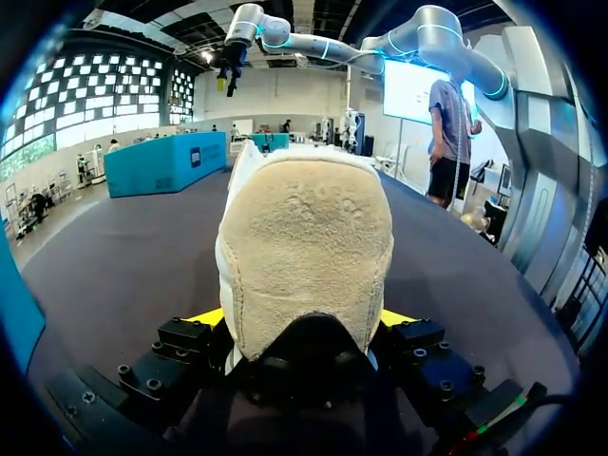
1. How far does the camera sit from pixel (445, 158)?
Roughly 1162 mm from the viewpoint.
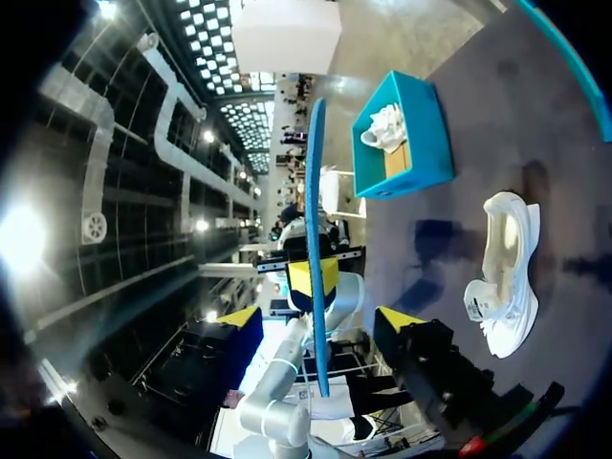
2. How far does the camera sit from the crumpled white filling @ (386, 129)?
Roughly 536 mm from the viewpoint.
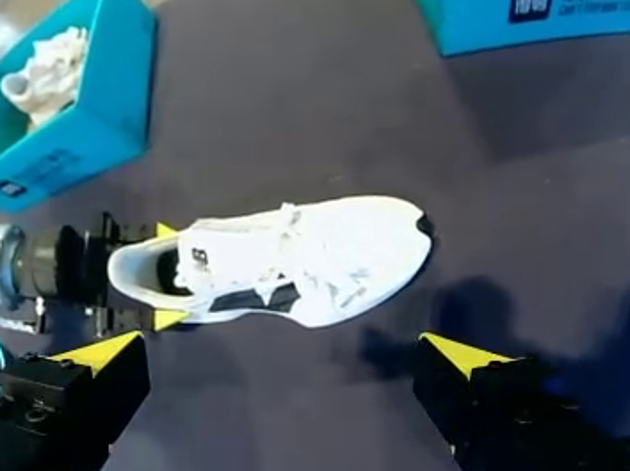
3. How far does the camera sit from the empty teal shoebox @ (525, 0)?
Roughly 288 mm from the viewpoint.
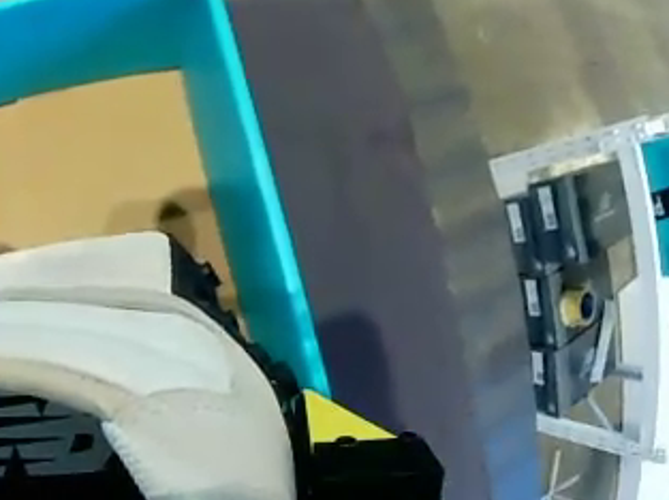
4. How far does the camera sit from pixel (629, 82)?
Roughly 2125 mm from the viewpoint.
